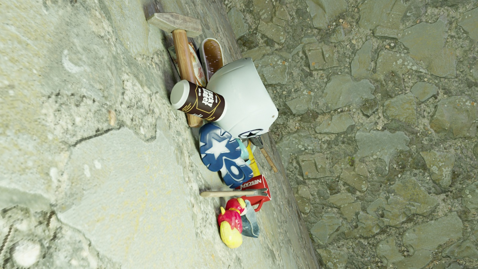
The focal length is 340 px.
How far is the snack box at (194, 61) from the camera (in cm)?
100.7
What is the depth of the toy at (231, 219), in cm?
85.8
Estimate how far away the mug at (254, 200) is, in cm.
111.4
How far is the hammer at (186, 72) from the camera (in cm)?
88.5
